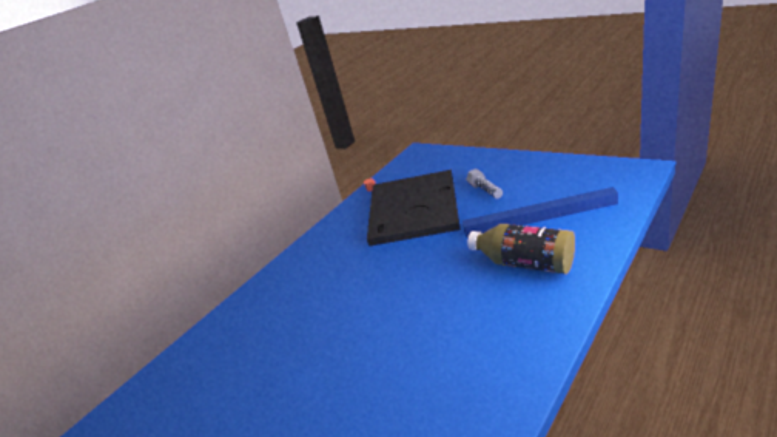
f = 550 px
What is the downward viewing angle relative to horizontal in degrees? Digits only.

30

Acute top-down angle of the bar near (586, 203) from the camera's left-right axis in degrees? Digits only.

2

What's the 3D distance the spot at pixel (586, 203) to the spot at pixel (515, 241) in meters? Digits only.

0.20

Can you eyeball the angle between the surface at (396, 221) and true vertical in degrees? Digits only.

89

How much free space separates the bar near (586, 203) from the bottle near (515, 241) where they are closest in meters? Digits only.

0.05

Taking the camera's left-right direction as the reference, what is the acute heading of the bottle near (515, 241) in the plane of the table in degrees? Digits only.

31

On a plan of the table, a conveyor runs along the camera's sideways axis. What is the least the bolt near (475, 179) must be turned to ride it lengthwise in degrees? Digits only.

68

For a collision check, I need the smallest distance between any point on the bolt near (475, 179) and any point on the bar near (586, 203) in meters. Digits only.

0.07

